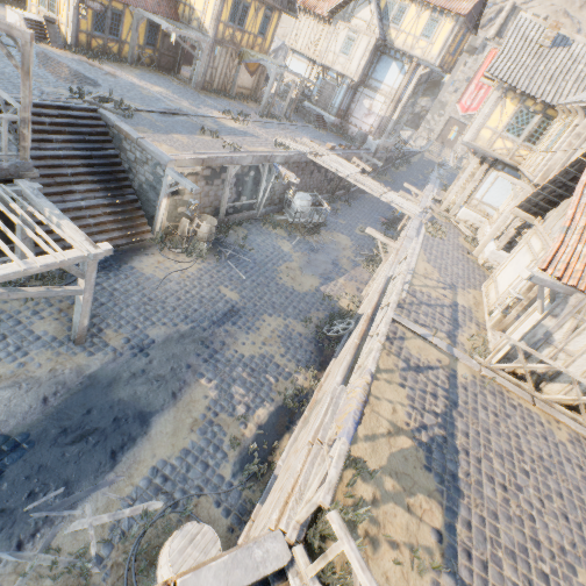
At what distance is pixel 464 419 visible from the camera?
8.33 meters

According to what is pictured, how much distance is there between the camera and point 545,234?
39.1 ft

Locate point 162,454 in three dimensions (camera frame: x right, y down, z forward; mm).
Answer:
(-2937, 3577, 8431)

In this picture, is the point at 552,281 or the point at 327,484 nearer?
the point at 327,484

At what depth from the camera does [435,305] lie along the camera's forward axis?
12.2m

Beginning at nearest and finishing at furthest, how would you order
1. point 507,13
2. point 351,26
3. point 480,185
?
point 480,185 → point 351,26 → point 507,13

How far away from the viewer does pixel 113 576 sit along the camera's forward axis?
6578 millimetres

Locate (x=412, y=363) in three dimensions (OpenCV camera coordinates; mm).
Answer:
(2848, 1667, 9150)

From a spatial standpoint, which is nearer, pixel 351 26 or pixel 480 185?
pixel 480 185

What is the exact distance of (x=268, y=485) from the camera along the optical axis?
28.0 ft

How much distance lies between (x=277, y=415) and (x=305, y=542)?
5479 millimetres

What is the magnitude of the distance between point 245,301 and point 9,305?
23.2 ft

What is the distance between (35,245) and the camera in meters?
11.1

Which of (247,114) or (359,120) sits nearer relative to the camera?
(247,114)

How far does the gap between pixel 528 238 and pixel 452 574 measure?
1158cm

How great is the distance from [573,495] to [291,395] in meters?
6.61

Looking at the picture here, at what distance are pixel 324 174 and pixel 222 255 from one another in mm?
11998

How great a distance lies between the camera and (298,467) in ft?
19.1

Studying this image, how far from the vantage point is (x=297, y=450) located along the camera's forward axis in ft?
26.6

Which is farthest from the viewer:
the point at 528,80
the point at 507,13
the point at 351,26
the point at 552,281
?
the point at 507,13

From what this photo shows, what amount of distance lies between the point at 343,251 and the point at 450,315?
30.8 feet

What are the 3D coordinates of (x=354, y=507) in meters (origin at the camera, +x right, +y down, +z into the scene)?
(0.89, 3.15, 5.71)

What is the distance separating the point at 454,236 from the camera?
19.4 meters
